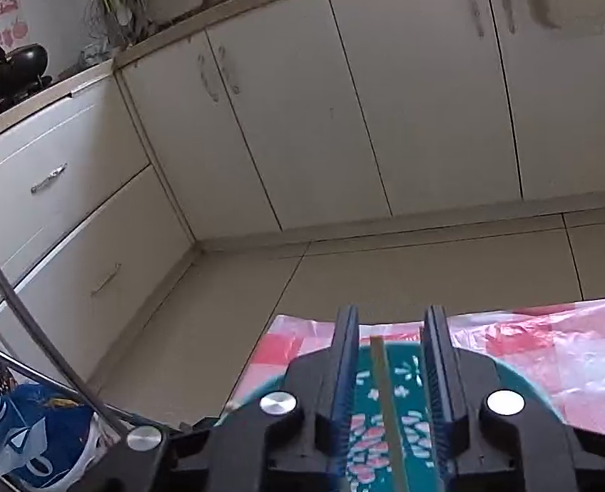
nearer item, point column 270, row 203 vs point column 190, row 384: Point column 190, row 384.
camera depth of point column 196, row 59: 114.6 centimeters.
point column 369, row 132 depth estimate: 110.7 centimeters.
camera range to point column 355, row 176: 120.0 centimeters.
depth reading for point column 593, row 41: 74.8 centimeters.
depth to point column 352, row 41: 97.4 centimeters.
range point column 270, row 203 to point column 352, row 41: 57.0 centimeters.
